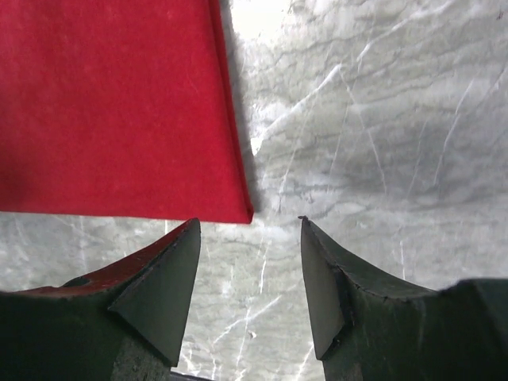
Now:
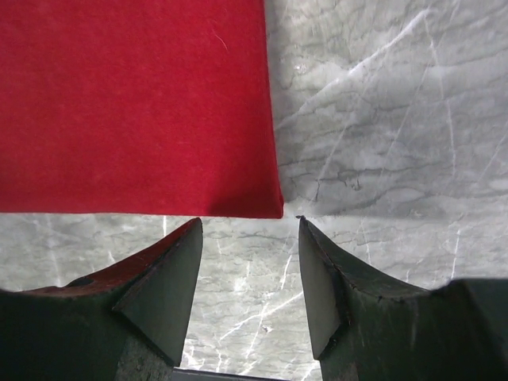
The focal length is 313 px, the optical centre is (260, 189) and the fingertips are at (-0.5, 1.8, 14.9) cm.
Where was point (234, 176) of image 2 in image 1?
[212, 188]
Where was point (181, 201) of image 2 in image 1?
[174, 208]
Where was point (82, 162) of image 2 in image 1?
[106, 175]
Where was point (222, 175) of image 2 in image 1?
[203, 188]
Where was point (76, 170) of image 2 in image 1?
[101, 181]
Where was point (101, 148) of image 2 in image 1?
[119, 165]
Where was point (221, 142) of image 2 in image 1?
[201, 161]
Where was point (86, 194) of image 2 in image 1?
[107, 201]
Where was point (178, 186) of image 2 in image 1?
[173, 195]
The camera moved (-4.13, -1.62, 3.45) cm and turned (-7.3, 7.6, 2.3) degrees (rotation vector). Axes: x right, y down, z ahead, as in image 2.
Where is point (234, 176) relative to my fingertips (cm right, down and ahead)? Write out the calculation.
Same point in image 1: (212, 188)
Lens distortion: small
Without the rotation = (212, 188) rotated by (7.3, -7.6, -2.3) degrees = (167, 150)
Disparity in x = 167 - 234 = -67 px
Pixels from centre = 167 - 260 = -93 px
Depth = (focal length * move right - pixels from centre * move ahead) / disparity = (313 * (-4.13) - (-93) * 3.45) / (-67) = (-1292.69 - (-320.85)) / (-67) = -971.84 / (-67) = 14.5 cm
Right of the camera = (x - centre x) * depth / focal length = (234 - 260) * 14.5 / 313 = -1.2 cm
Down from the camera = (y - centre y) * depth / focal length = (176 - 189) * 14.5 / 313 = -0.6 cm
From the fingertips = (right, down, depth) - fingertips = (-1.2, -0.6, 14.5) - (-0.5, 1.8, 14.9) = (-0.7, -2.4, -0.4) cm
Between the fingers? no
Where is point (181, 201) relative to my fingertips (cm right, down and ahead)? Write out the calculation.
Same point in image 1: (174, 208)
Lens distortion: small
Without the rotation = (174, 208) rotated by (7.3, -7.6, -2.3) degrees = (127, 172)
Disparity in x = 127 - 181 = -54 px
Pixels from centre = 127 - 260 = -133 px
Depth = (focal length * move right - pixels from centre * move ahead) / disparity = (313 * (-4.13) - (-133) * 3.45) / (-54) = (-1292.69 - (-458.85)) / (-54) = -833.84 / (-54) = 15.4 cm
Right of the camera = (x - centre x) * depth / focal length = (181 - 260) * 15.4 / 313 = -3.9 cm
Down from the camera = (y - centre y) * depth / focal length = (201 - 189) * 15.4 / 313 = 0.6 cm
From the fingertips = (right, down, depth) - fingertips = (-3.9, 0.6, 15.4) - (-0.5, 1.8, 14.9) = (-3.4, -1.2, 0.5) cm
Between the fingers? maybe
